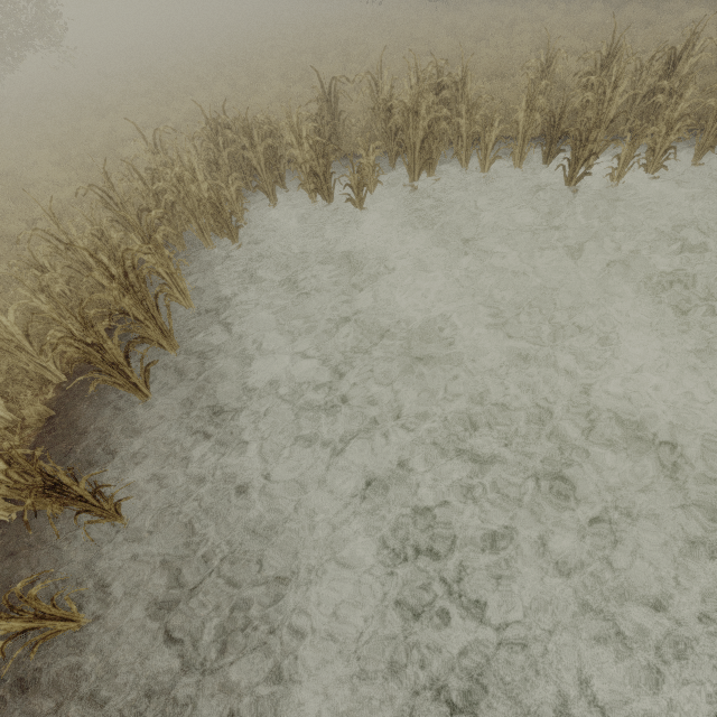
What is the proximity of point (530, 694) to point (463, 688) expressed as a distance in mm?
520

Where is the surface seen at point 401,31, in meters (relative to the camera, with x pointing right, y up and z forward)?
(2.04, 15.43, 16.94)

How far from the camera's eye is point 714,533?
134 inches

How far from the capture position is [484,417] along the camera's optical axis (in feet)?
14.7

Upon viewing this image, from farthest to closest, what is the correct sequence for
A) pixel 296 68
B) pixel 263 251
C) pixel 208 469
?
pixel 296 68
pixel 263 251
pixel 208 469

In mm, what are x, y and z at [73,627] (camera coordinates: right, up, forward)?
(-2593, -2450, 3260)

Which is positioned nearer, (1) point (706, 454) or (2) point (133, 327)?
(1) point (706, 454)

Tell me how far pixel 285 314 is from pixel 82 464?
347cm

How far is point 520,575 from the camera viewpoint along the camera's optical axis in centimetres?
336

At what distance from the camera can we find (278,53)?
1889cm

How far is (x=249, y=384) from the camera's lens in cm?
519

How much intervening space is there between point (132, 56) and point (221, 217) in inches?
1202

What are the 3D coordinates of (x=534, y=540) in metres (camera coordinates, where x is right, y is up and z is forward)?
(1.74, -1.79, 3.53)

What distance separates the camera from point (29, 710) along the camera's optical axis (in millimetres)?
3107

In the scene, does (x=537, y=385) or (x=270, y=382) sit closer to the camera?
(x=537, y=385)

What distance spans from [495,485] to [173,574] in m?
3.51

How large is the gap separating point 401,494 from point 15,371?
5.97 metres

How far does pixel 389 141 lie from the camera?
8.27 meters

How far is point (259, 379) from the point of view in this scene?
17.2 feet

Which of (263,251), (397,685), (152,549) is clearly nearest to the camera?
(397,685)

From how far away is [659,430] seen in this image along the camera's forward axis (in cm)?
411

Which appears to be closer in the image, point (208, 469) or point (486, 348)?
point (208, 469)

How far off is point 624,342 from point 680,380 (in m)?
0.77
